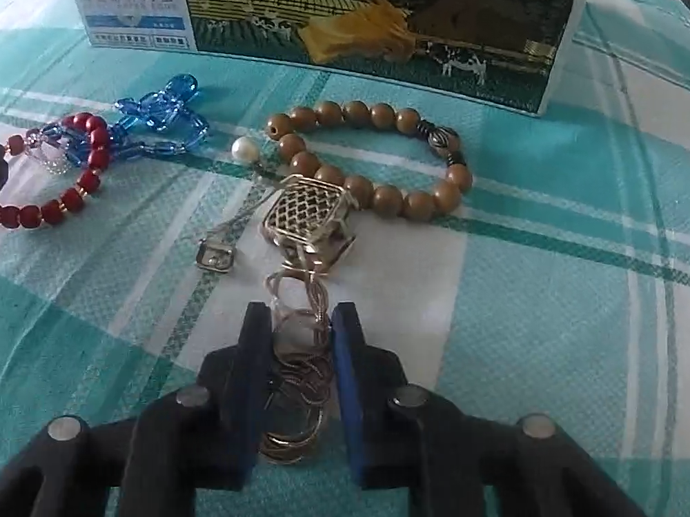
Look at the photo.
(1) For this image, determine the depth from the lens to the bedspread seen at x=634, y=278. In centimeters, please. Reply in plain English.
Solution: That's 12.9 cm.
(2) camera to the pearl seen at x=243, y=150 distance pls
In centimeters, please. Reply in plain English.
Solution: The camera is 16.4 cm from the pearl seen at x=243, y=150.
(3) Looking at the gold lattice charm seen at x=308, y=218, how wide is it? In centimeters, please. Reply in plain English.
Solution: Something like 3.1 cm.
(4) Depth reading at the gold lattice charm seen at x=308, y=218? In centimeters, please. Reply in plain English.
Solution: Around 13.9 cm.
